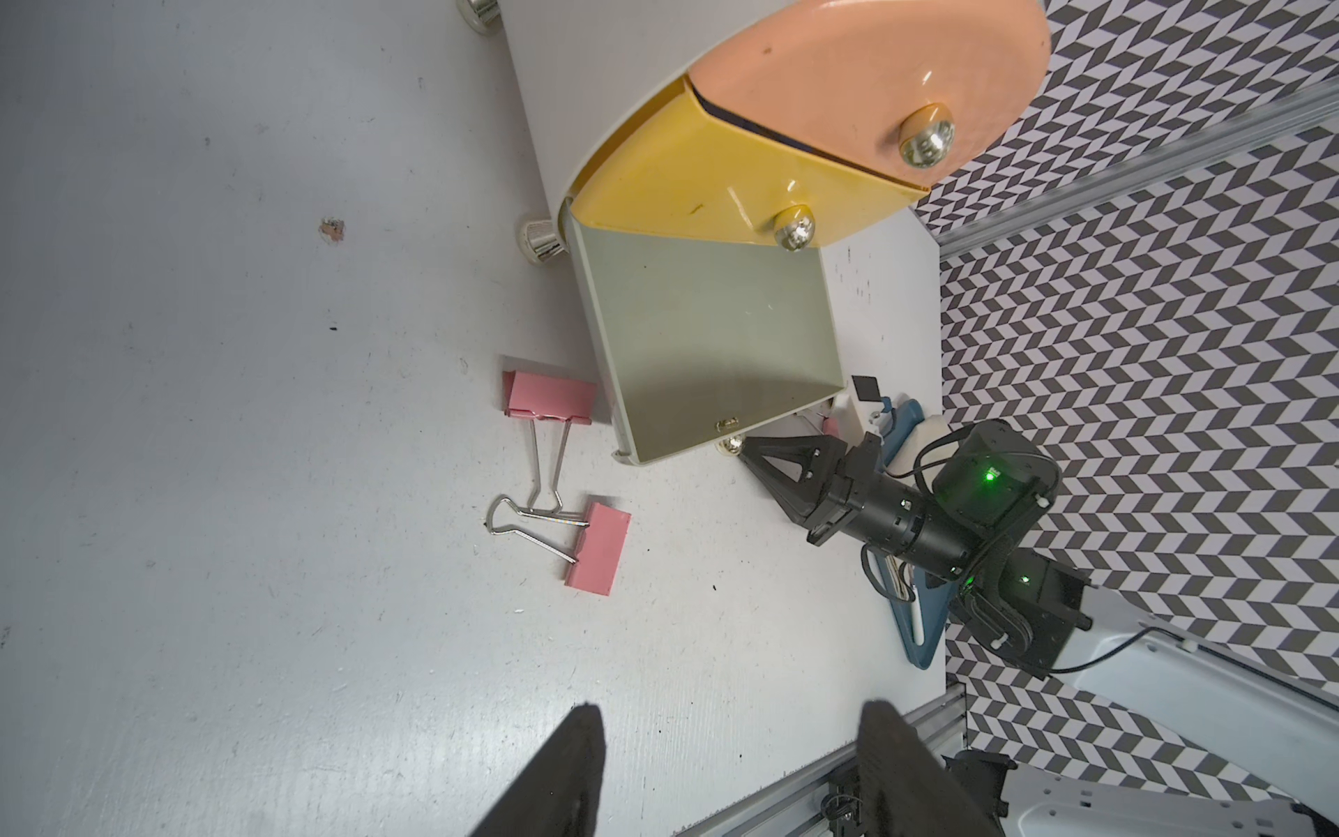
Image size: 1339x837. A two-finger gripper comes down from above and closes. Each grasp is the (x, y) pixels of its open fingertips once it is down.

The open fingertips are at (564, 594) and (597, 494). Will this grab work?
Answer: Yes

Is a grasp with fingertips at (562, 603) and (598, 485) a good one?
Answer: Yes

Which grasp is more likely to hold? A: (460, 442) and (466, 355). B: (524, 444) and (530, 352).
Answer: B

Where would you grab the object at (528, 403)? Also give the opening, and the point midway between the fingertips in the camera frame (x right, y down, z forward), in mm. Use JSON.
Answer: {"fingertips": [[547, 439], [549, 362]], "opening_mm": 47, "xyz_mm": [-100, -27, 297]}

